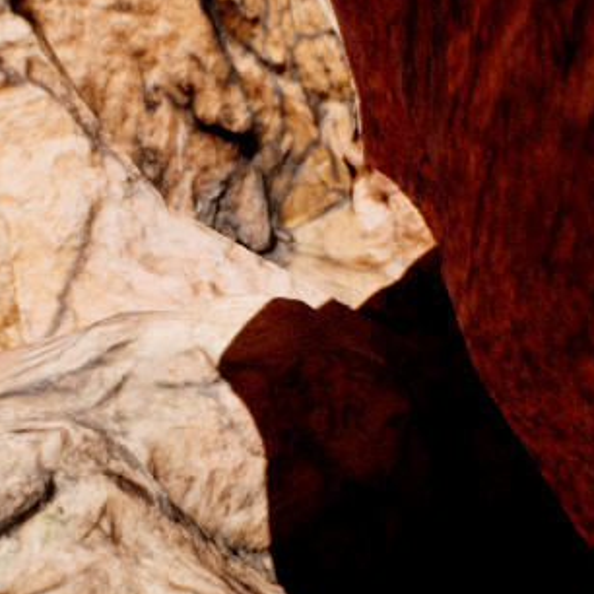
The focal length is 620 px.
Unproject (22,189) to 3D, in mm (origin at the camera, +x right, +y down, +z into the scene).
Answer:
(-6453, -2512, 13913)

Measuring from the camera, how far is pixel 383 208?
24007 mm

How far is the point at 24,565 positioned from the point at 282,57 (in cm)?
2069

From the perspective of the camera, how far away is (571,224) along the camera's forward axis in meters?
2.35

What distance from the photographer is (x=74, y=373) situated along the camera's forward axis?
26.0 feet

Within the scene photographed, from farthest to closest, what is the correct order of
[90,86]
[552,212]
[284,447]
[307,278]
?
1. [307,278]
2. [90,86]
3. [284,447]
4. [552,212]

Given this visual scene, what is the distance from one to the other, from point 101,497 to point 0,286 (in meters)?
7.44

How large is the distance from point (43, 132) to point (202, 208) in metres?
7.47

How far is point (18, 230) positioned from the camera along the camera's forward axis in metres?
13.5

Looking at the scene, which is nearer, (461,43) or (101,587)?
(461,43)

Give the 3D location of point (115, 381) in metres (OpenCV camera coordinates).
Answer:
(-2.41, 1.11, 7.93)

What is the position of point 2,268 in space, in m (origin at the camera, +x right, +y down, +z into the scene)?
(-6.40, -0.61, 12.82)

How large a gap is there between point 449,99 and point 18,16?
16.7 m

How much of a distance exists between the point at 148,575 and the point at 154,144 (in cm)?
1560

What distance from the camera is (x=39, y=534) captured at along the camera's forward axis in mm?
6098

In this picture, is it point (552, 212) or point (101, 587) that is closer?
point (552, 212)

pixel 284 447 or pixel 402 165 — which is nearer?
pixel 402 165

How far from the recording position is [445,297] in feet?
76.2

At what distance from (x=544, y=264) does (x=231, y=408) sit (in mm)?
5997

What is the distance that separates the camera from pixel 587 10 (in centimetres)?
190

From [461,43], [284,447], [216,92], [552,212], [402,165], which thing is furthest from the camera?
[216,92]

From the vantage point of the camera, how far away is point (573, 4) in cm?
197

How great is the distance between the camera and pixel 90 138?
1514 cm
